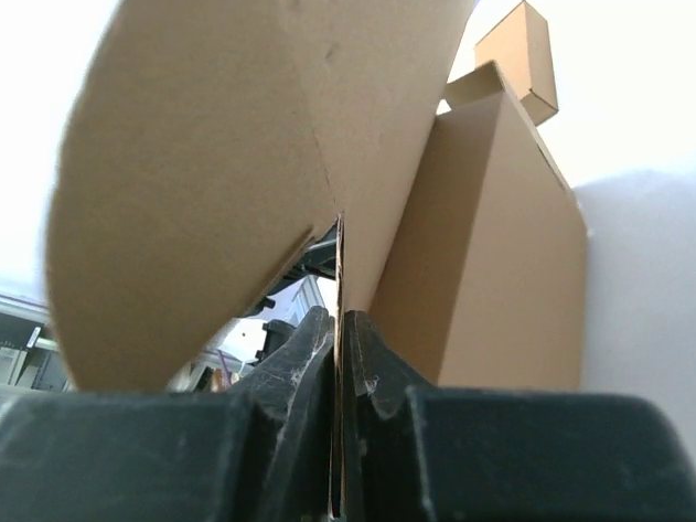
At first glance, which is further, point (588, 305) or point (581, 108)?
point (581, 108)

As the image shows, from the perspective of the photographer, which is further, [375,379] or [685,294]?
[685,294]

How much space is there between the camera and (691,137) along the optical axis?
1.242ft

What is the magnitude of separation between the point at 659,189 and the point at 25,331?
4.240ft

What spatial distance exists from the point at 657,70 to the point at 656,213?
0.162m

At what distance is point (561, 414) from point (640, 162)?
474 millimetres

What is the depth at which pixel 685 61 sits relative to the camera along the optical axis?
0.409 metres

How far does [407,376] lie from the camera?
0.083 metres

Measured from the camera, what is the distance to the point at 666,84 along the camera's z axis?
41.6cm

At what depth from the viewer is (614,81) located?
470 millimetres

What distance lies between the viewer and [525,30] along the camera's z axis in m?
0.558

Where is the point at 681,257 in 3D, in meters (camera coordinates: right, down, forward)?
(0.273, -0.003, 0.351)

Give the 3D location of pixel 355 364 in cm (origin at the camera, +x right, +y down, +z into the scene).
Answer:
(0.2, 2.2, 9.0)

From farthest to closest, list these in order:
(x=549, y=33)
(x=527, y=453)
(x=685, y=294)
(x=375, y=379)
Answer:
(x=549, y=33), (x=685, y=294), (x=375, y=379), (x=527, y=453)

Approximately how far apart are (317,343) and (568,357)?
13.27 inches

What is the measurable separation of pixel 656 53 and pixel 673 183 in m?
0.159

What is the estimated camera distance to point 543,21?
59.0 cm

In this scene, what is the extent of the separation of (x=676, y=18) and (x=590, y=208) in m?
0.209

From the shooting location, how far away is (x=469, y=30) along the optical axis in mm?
792

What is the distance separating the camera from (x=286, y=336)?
73.3 centimetres

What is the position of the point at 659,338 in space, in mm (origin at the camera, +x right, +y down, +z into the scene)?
(249, 62, 343)

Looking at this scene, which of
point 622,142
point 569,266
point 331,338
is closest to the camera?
point 331,338

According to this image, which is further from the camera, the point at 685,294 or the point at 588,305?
the point at 588,305
